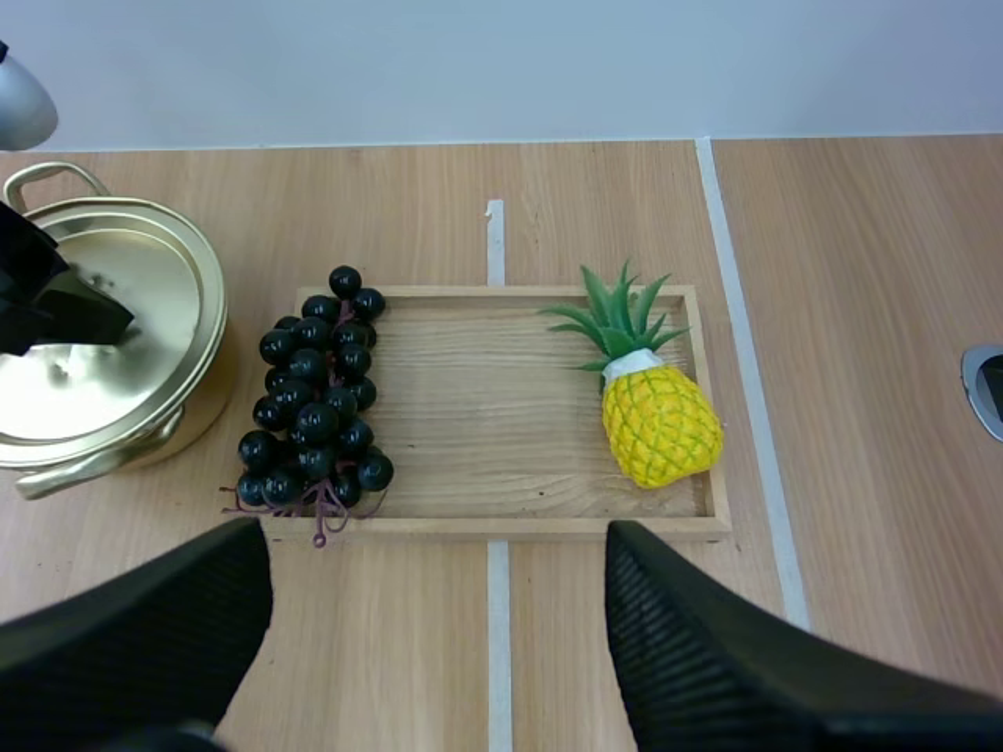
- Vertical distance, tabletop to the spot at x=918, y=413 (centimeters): 0.0
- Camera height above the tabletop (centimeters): 36.0
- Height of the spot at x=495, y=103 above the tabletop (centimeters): 3.5
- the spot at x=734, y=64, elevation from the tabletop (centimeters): 6.5
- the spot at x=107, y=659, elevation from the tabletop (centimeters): 28.1
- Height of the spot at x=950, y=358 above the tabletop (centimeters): 0.0
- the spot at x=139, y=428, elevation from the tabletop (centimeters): 7.4
